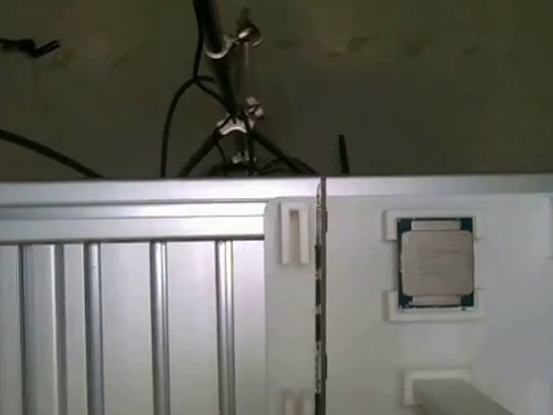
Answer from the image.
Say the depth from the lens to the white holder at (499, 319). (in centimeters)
30.7 cm.
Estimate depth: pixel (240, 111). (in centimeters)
77.8 cm.
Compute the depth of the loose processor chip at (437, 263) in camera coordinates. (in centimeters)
29.6 cm.
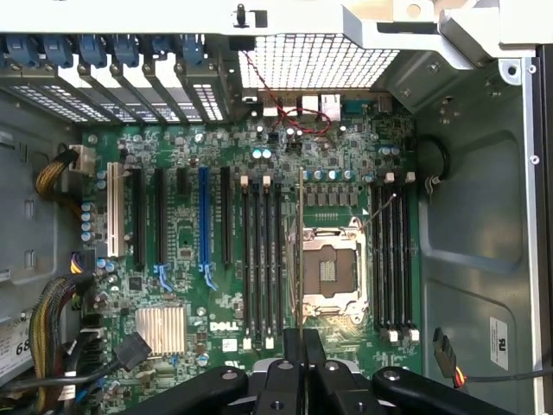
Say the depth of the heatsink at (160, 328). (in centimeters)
31.7 cm.
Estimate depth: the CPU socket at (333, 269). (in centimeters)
32.9 cm.
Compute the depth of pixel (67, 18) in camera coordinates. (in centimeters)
17.4 cm.
